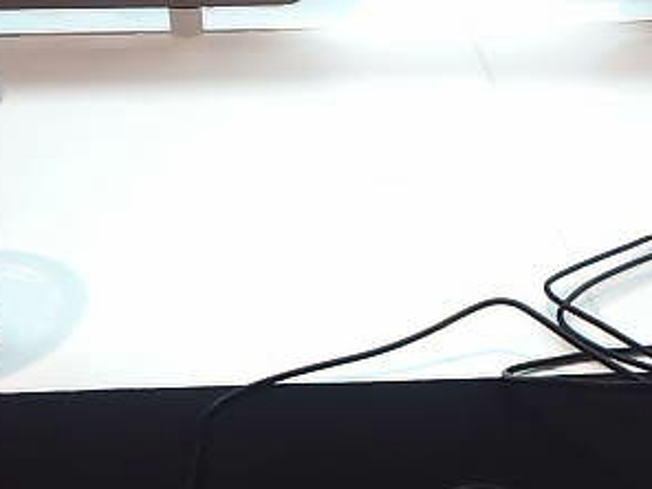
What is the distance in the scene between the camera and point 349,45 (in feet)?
2.227

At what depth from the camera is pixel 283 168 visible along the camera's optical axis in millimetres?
517

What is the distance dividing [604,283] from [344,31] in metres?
0.351

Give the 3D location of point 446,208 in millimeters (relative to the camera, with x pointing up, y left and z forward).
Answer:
(17, -57, 475)

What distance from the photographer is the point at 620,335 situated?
37.9 centimetres

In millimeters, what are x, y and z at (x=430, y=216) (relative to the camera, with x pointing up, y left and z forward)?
(13, -49, 469)

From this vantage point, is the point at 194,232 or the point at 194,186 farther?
the point at 194,186

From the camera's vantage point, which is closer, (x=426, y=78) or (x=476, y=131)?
(x=476, y=131)

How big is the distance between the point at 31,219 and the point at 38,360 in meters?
0.115

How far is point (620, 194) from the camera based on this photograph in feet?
1.587

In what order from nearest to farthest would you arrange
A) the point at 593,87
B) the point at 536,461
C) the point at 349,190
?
the point at 536,461
the point at 349,190
the point at 593,87

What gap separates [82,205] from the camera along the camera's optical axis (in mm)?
486

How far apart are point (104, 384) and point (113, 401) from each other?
0.064ft

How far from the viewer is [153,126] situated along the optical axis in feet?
1.860

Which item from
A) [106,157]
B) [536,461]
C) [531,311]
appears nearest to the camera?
[536,461]

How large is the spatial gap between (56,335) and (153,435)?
8.2cm

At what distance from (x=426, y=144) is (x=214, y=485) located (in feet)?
0.909

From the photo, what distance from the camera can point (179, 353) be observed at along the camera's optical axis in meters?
0.380

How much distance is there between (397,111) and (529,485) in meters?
0.310

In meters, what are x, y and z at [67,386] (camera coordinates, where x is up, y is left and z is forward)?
(-0.051, 0.093, 0.365)

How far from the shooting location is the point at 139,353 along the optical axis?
1.250 feet

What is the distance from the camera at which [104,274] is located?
0.431 meters
